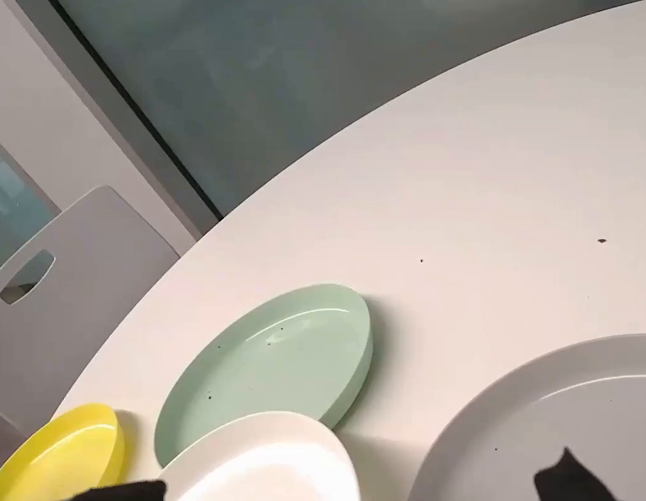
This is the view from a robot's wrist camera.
By my estimate, the spot at pixel (22, 264) is 108 cm from the camera.
From the viewpoint of this photo, the spot at pixel (340, 146) is 76 cm away.
A straight line from the spot at pixel (22, 264) to the spot at pixel (340, 146) would be 66 cm long.
The spot at pixel (208, 331) has a depth from the camera of 57 cm.
